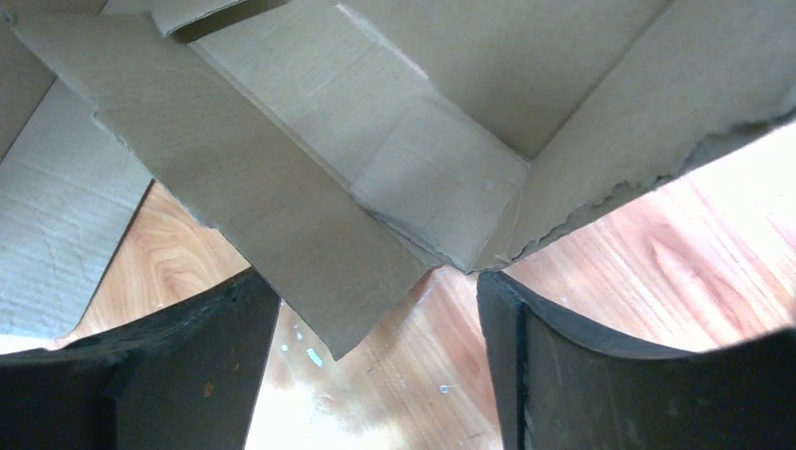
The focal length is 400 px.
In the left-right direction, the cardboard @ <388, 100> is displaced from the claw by 0.3 cm to the right.
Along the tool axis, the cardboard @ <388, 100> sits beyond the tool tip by 7.3 cm.
